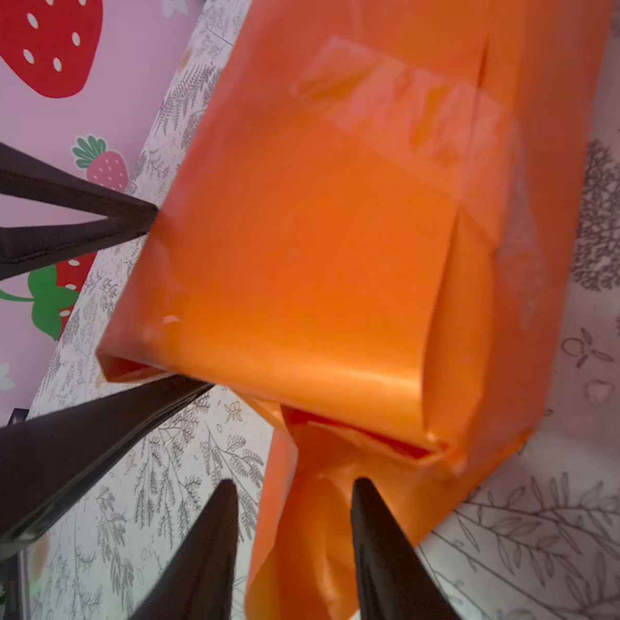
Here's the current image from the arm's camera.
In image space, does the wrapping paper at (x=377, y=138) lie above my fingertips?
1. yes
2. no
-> 1.
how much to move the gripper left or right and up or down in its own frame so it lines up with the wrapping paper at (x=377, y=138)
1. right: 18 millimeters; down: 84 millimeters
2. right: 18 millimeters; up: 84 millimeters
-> 2.
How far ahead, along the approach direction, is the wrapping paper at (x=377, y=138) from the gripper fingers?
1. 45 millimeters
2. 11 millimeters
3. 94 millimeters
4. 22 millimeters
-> 4.
